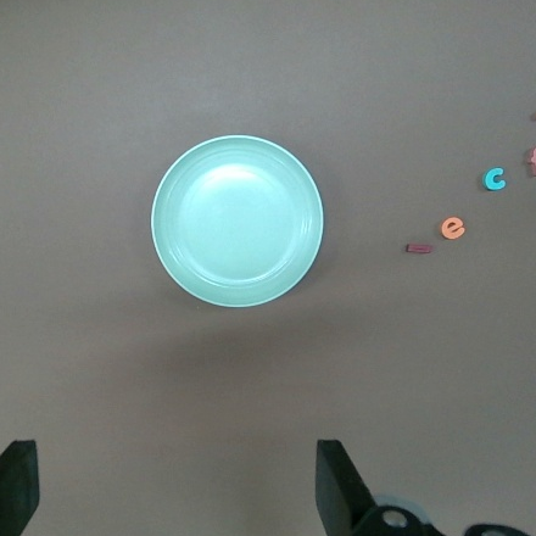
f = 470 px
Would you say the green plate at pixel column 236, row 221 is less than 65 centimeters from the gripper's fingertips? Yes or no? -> Yes.
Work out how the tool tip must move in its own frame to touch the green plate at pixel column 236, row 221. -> Right by 4.3 centimeters, up by 8.7 centimeters, forward by 40.5 centimeters.
